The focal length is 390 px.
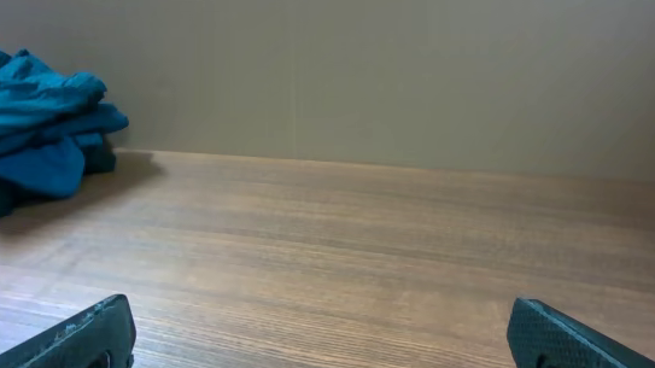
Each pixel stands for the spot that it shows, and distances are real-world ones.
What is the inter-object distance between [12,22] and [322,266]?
0.69 metres

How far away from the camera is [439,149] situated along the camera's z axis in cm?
59.2

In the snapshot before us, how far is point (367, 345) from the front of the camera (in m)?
0.32

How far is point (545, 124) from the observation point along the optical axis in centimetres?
54.1

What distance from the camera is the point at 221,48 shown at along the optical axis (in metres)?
0.60

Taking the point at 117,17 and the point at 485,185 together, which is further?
the point at 117,17

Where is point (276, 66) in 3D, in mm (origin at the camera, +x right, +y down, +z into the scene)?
(-77, -178, 592)

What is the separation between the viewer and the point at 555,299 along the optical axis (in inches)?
13.89

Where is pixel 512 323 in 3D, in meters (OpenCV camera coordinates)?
(0.046, 0.035, 0.097)

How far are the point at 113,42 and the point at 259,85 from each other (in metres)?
0.26

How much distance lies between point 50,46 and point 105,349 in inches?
30.54

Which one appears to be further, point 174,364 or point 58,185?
point 58,185

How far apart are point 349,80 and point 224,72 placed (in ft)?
0.66

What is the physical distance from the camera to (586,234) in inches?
17.29

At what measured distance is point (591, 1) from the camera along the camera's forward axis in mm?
460

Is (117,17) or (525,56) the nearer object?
(525,56)

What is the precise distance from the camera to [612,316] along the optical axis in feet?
1.09

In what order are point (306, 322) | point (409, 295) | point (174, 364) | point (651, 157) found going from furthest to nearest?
point (651, 157) > point (409, 295) > point (306, 322) > point (174, 364)

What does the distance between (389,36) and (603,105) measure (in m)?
0.30

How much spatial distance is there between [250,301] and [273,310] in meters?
0.03

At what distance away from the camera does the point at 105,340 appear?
3.27 inches

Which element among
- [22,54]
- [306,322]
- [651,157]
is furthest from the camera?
[22,54]

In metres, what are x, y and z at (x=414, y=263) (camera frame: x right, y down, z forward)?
(0.090, 0.082, 0.407)
